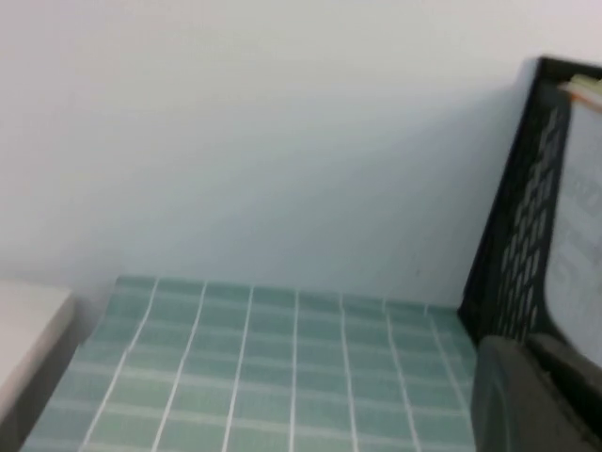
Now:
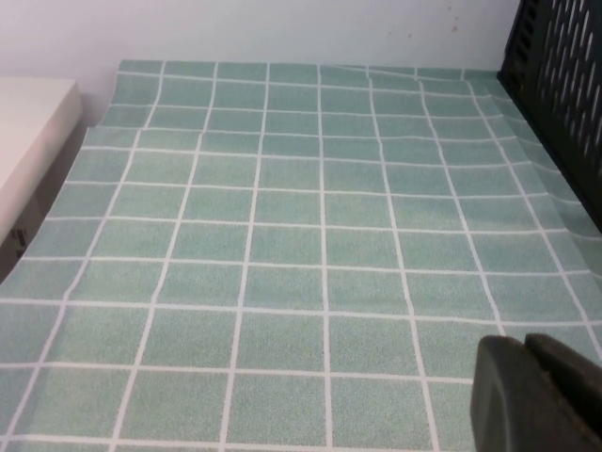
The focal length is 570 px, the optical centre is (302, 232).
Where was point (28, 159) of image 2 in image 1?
[16, 374]
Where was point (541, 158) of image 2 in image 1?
hidden
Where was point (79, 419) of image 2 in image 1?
out of view
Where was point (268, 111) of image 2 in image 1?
[248, 336]
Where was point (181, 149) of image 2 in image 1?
[162, 372]
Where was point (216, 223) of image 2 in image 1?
out of view
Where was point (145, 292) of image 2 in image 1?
out of view
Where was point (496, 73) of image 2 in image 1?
[455, 310]
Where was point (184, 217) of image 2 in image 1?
[158, 450]
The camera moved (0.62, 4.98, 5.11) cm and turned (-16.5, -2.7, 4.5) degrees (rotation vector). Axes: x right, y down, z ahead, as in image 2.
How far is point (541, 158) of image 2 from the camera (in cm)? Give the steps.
In image 1: hidden, so can't triangulate
Depth by eye ≈ 47.2 cm
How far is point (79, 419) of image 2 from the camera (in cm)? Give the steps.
In image 1: out of view, so can't triangulate
Depth by eye ≈ 27.3 cm
